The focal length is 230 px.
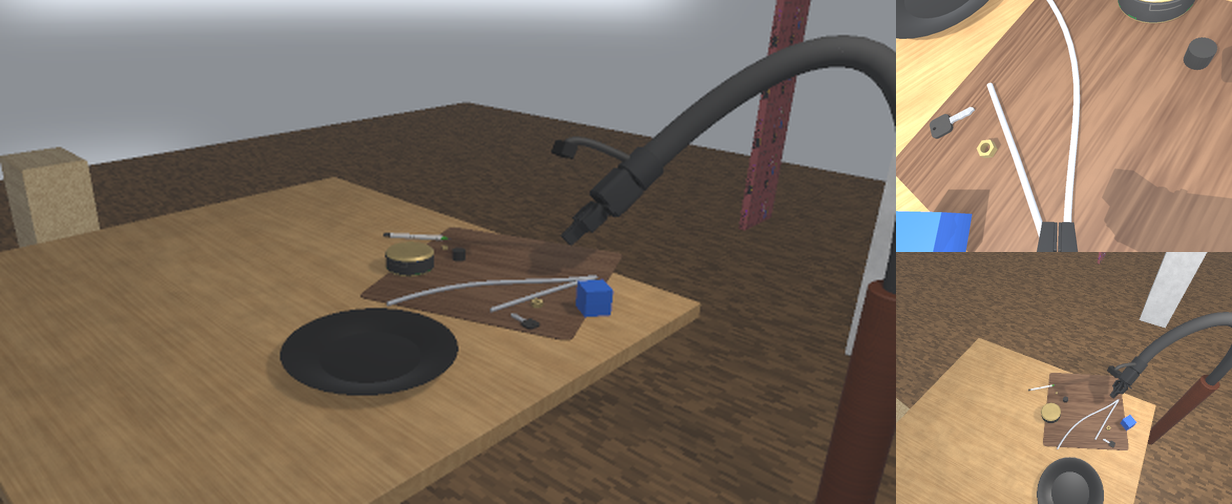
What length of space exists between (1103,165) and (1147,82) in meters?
0.10

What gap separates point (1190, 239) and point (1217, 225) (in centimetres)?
2.3

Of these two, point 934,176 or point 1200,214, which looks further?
point 934,176

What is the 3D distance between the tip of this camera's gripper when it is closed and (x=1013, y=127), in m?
0.14

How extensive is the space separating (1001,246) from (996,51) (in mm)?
217

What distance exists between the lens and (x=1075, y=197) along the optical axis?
7.85 inches

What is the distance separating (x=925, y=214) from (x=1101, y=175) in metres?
0.14

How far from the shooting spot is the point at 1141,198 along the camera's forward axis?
0.19 meters

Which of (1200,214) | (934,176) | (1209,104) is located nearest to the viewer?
(1200,214)

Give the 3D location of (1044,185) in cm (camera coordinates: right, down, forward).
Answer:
(-1.7, 5.4, 20.9)

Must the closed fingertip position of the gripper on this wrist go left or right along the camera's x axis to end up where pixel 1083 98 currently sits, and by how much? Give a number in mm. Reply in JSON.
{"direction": "right", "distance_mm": 23}

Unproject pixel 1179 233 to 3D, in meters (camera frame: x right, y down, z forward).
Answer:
(0.088, 0.082, 0.175)

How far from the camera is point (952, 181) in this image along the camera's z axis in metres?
0.23

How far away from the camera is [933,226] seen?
0.17 meters

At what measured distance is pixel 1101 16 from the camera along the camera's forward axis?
0.27 metres

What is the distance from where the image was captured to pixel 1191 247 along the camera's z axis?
0.557 feet

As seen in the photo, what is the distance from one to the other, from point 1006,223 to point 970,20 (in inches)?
10.70

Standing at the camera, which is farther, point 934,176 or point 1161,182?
point 934,176

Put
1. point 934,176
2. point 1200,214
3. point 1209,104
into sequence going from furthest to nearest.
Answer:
point 934,176
point 1209,104
point 1200,214

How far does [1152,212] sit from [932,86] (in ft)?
0.92

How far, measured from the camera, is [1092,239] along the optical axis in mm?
185

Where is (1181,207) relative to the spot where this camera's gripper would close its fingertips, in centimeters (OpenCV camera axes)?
(9.7, 0.5, 5.7)

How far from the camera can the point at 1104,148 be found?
0.692 ft

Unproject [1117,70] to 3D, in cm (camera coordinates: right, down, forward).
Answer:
(5.6, -5.9, 24.0)

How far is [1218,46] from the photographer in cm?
22.8

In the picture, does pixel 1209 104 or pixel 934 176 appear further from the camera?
pixel 934 176
